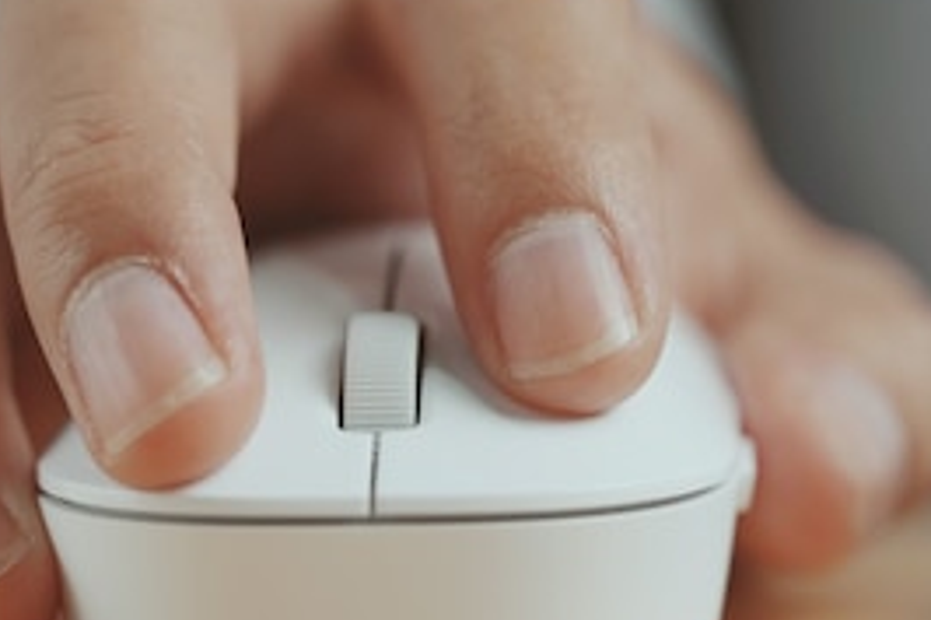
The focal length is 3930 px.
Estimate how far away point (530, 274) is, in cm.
35.3
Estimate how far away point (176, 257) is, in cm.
34.7
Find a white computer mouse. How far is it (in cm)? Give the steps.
Pixel: (411, 506)
Endpoints: (47, 527), (747, 485)
Span in pixels = sqrt((747 - 47)**2 + (527 - 485)**2) = 701 px
True span ~ 6.1 cm
Depth = focal length * true span / span in pixels = 3930 * 6.1 / 701 = 34.2 cm
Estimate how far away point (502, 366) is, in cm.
35.1
